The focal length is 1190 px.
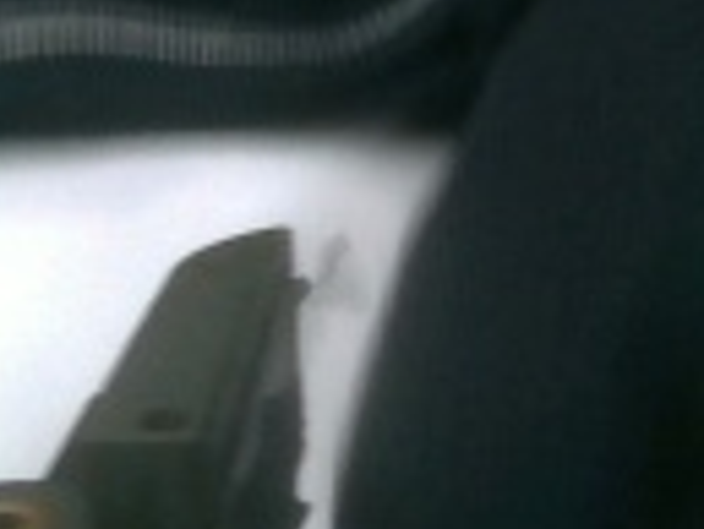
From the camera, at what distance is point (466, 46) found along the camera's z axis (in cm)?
26.1

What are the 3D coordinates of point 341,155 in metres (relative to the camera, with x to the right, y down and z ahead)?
(-0.002, -0.025, 0.269)

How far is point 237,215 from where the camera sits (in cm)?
25.7

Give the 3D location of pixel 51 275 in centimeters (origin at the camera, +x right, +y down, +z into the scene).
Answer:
(-6.1, 0.2, 24.7)

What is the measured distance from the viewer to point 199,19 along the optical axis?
0.270 meters

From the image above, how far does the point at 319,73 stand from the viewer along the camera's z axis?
0.875 feet

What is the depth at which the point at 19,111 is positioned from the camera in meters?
0.262

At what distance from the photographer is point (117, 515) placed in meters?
0.076

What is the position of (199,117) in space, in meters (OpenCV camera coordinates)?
(-0.034, -0.033, 0.269)

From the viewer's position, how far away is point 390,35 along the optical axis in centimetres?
26.2

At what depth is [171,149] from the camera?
0.270m

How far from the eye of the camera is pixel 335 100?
0.883 ft
